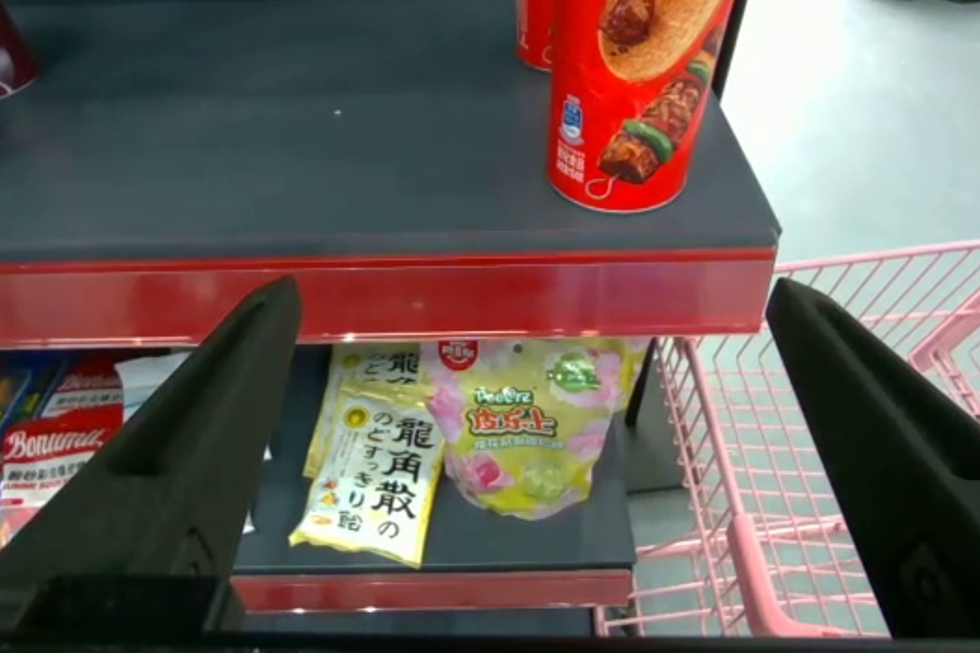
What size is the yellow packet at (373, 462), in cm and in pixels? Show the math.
Actual size ~ 18.0 cm
Opposite edges: (355, 550), (389, 386)
Size in the image = sqrt((389 - 355)**2 + (550 - 386)**2) = 167 px
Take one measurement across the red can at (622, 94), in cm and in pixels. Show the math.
Actual size ~ 6.1 cm
Opposite edges: (552, 91), (703, 99)
Size in the image = sqrt((703 - 552)**2 + (99 - 91)**2) = 151 px
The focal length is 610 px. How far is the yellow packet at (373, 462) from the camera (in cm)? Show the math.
Depth = focal length * actual size / size in the image = 610 * 18.0 / 167 = 65.7 cm
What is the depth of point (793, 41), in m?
2.123
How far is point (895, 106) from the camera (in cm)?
188.2
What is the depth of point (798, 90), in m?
1.948
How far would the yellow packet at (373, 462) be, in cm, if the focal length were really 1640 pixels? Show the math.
Depth = focal length * actual size / size in the image = 1640 * 18.0 / 167 = 176.8 cm
